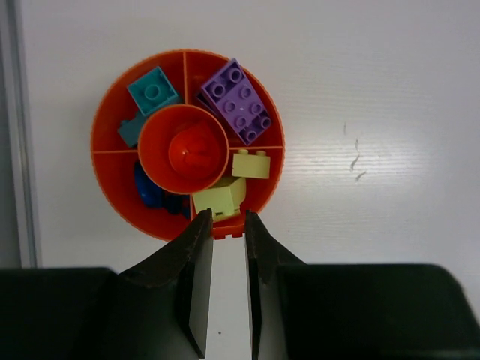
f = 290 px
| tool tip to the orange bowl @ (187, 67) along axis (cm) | 12.6 |
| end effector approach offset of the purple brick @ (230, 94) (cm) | 10.4 |
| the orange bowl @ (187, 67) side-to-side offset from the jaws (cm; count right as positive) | -3.4 |
